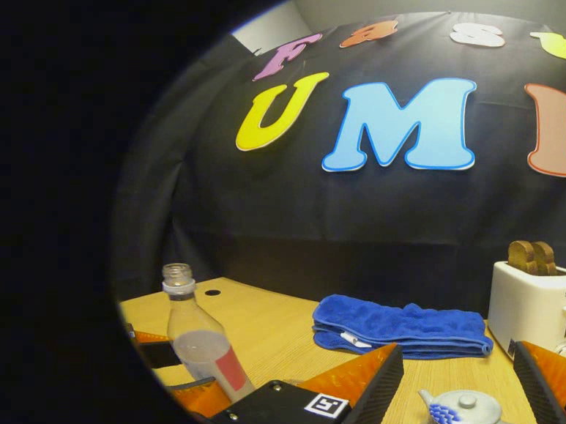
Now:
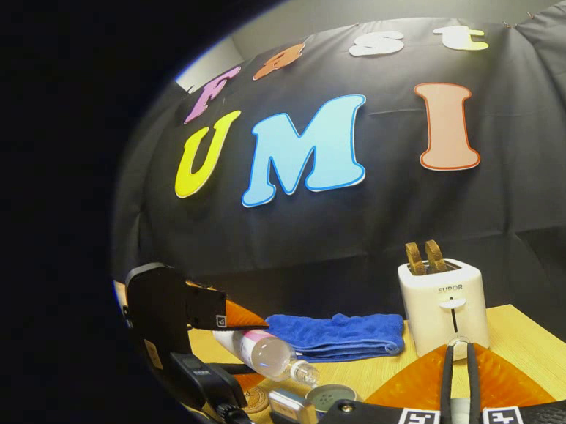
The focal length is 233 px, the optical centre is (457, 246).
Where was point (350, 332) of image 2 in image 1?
[431, 326]
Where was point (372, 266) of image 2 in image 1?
[460, 258]
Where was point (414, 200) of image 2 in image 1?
[514, 198]
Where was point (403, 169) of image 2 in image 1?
[508, 165]
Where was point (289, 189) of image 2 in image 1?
[384, 160]
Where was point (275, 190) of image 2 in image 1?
[366, 158]
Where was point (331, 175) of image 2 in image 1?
[435, 154]
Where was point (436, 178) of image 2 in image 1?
[538, 180]
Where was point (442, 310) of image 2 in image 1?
[562, 314]
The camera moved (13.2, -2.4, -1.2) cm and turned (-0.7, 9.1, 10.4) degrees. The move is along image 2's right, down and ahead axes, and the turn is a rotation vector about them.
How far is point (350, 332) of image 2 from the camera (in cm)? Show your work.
In image 1: (431, 326)
Lens distortion: too large to triangulate
Estimated depth ≈ 40.5 cm
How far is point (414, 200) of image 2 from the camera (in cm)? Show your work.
In image 1: (514, 198)
Lens distortion: too large to triangulate
Estimated depth ≈ 53.7 cm
